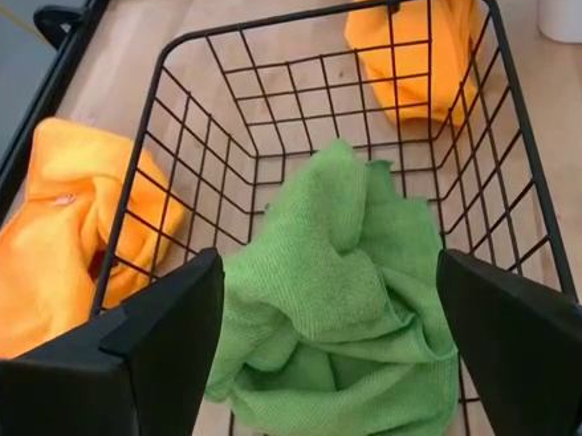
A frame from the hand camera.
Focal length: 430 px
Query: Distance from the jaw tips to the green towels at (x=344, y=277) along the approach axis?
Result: Close to 9.9 centimeters.
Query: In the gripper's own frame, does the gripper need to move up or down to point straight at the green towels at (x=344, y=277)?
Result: It's down in the gripper's frame.
